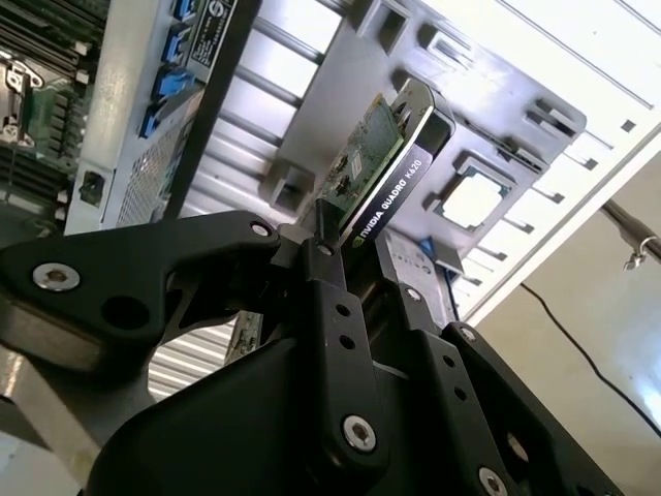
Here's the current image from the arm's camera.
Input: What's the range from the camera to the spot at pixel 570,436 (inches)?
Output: 3.4
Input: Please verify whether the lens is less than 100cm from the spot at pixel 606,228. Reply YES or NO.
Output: NO
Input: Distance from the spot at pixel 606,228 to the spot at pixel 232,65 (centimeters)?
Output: 150.8
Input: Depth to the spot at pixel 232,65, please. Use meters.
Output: 0.312
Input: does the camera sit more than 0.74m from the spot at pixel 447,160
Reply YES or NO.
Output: NO
